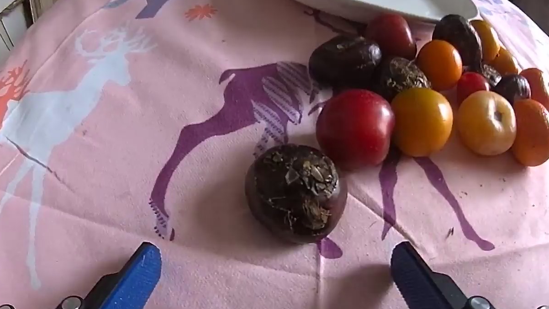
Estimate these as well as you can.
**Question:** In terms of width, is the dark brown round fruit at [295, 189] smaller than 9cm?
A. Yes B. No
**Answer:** A

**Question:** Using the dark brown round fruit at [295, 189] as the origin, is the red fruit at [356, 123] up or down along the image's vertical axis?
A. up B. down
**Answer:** A

